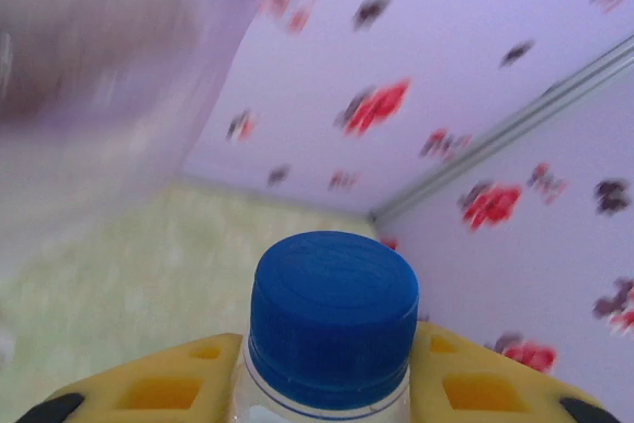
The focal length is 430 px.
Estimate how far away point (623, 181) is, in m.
0.665
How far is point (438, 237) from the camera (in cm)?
86.2
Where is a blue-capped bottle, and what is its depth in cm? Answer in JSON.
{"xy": [323, 370], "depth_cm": 6.8}
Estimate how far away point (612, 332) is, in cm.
64.1
